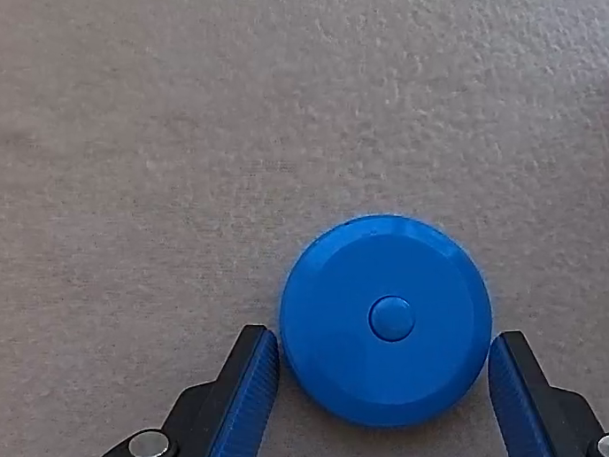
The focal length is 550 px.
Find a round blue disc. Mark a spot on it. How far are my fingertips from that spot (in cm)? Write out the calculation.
Where the fingertips would meet: pixel (383, 340), depth ≈ 13.1 cm
Round blue disc: pixel (382, 321), depth ≈ 12.0 cm
Forward = object depth - fingertip depth = 12.0 - 13.1 = -1.1 cm
Right of the fingertips ≈ 0.0 cm
Down from the fingertips ≈ -0.7 cm
Distance = √(forward² + right² + down²) = √((-1.1)² + 0.0² + (-0.7)²) = 1.3 cm
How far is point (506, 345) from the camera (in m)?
0.111
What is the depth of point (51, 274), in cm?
12.4
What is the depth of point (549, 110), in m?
0.165
